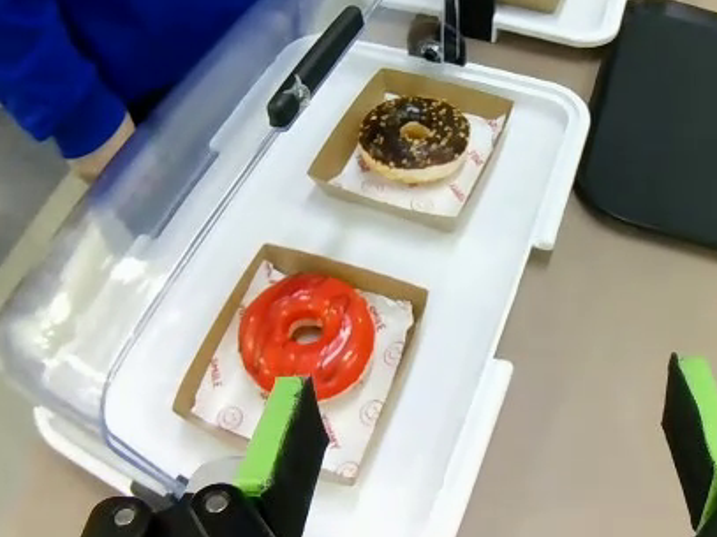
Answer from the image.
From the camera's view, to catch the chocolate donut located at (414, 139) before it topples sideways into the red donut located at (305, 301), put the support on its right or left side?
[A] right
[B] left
B

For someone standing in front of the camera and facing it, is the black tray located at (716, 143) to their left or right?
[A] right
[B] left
B

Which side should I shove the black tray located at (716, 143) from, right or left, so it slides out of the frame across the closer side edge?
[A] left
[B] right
A

